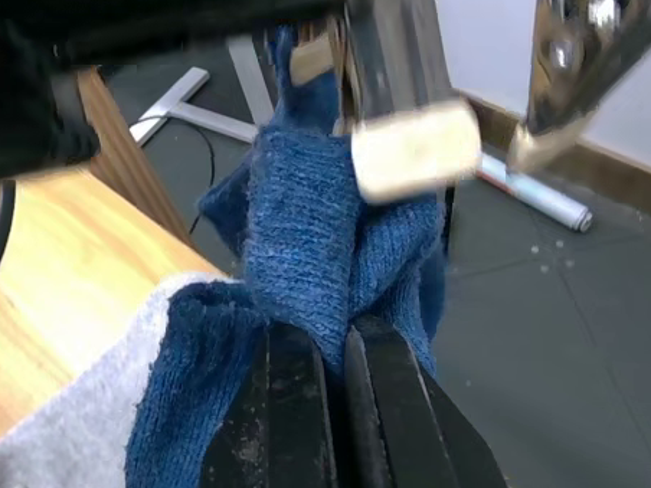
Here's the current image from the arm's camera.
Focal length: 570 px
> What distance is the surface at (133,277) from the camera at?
34.8cm
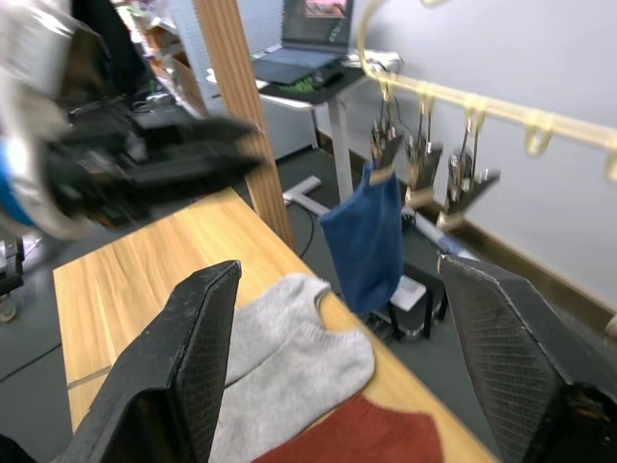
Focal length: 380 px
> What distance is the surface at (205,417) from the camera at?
7.3cm
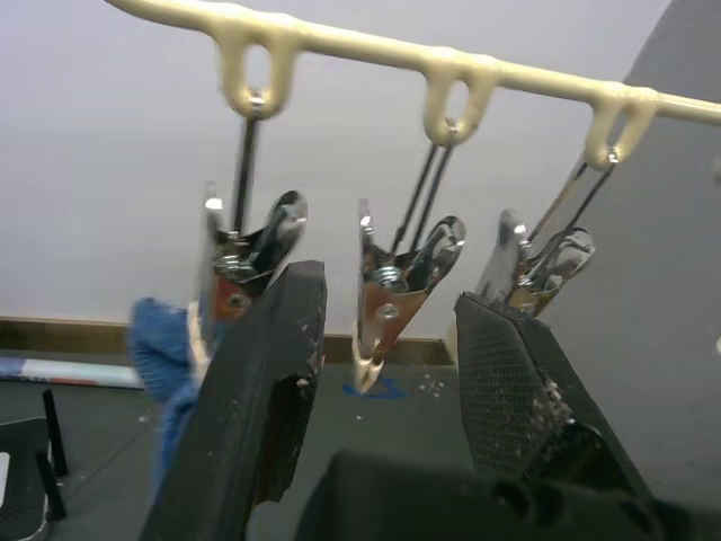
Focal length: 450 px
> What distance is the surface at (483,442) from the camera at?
8.1cm
